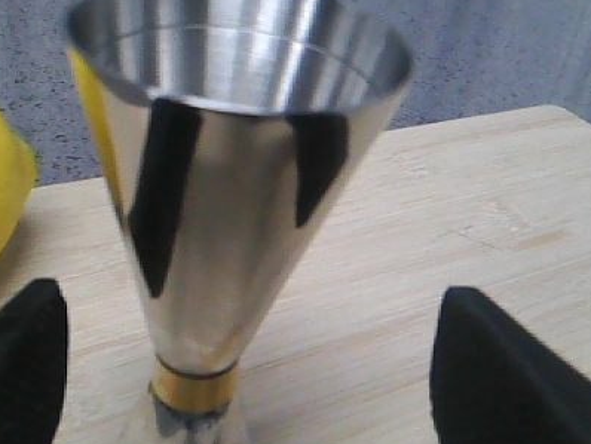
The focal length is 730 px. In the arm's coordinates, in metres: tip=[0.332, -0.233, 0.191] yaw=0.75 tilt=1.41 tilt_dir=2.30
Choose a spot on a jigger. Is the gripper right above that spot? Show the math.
Jigger: at (238, 91)
Spot straight below the gripper: (249, 359)
Error right in the picture ~ -0.008 m
Error up in the picture ~ 0.015 m
Picture right, in the arm's axes = (cos(yaw), sin(yaw)) = (cos(0.75), sin(0.75)) = (0.732, 0.682)
Picture up, in the arm's axes = (-sin(yaw), cos(yaw)) = (-0.682, 0.732)
Move = error right * picture right + error up * picture up = -0.008 * (0.732, 0.682) + 0.015 * (-0.682, 0.732) = (-0.016, 0.006) m
Goal = tip + move = (0.332, -0.233) + (-0.016, 0.006) = (0.316, -0.227) m
Distance to move = sqrt((-0.016)**2 + 0.006**2) = 0.017 m
Lined up (within 0.02 m)? 0.017 < 0.02, so yes
